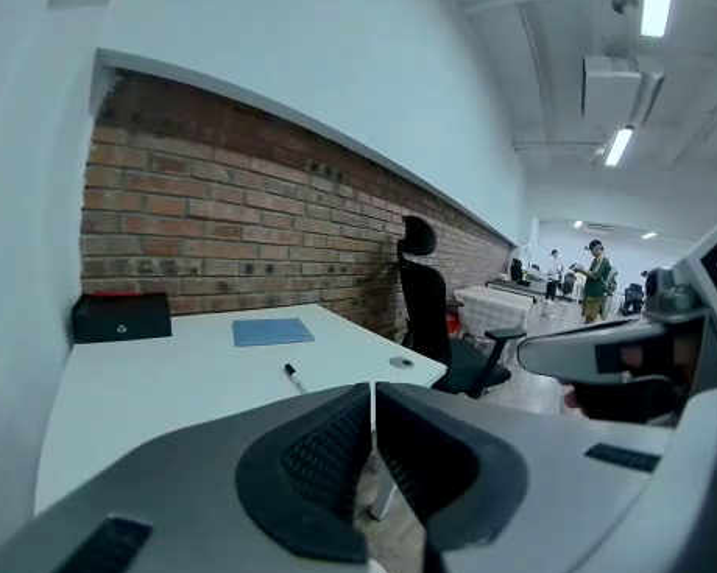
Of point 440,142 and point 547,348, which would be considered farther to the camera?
point 440,142

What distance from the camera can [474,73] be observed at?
1402mm

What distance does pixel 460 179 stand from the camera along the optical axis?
150.7 cm

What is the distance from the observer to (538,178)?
373.7 cm

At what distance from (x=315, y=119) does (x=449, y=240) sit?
5.061 feet

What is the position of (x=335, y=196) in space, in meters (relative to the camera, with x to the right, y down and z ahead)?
(-0.099, -0.384, 0.966)

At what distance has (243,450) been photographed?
0.05 meters

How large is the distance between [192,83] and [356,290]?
3.408 feet

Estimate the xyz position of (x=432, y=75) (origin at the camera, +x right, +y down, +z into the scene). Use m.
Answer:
(0.417, -1.203, 1.014)

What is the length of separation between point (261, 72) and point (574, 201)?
5.33 metres

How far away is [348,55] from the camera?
2.101ft

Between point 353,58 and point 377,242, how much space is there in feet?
2.79

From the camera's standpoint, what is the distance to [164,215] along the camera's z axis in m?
0.55

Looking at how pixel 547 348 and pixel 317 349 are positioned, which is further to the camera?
pixel 317 349

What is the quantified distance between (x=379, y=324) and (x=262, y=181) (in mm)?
996

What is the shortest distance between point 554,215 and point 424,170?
4.31 m

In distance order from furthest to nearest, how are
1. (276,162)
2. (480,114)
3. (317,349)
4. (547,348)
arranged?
(480,114) → (276,162) → (317,349) → (547,348)

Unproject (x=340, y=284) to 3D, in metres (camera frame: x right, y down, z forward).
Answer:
(-0.084, -0.010, 1.099)

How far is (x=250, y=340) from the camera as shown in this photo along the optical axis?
59.4cm

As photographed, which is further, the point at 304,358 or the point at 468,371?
the point at 468,371

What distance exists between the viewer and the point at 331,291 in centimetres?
107.0

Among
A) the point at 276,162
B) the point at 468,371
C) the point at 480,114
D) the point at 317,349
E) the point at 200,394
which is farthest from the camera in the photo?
the point at 480,114

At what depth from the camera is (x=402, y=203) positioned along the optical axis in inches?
51.44
